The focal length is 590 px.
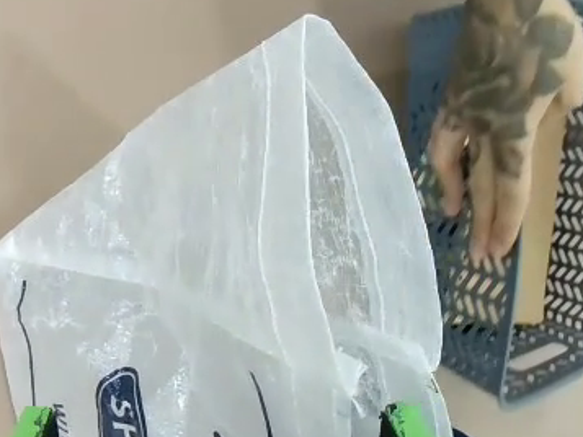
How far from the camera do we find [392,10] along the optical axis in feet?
1.55

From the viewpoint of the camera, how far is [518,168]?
1.108 feet

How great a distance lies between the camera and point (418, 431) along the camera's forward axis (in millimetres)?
121

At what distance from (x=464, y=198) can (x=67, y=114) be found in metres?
0.27

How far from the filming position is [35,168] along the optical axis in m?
0.35

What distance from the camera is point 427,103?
451 millimetres

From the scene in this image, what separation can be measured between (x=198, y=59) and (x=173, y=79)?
2.3cm

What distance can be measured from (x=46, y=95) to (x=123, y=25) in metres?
0.07

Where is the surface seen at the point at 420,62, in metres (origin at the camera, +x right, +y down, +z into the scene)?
(0.106, -0.128, 0.465)

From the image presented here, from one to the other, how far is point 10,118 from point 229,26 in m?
0.16

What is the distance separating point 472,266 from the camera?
40.2 cm

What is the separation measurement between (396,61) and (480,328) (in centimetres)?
22.7

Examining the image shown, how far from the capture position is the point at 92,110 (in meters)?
0.36

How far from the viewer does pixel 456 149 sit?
37.0 centimetres

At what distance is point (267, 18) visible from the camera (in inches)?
16.44

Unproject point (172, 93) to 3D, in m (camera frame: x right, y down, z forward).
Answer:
(-0.080, -0.085, 0.387)

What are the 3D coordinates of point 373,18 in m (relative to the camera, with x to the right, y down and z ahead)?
(0.068, -0.164, 0.463)
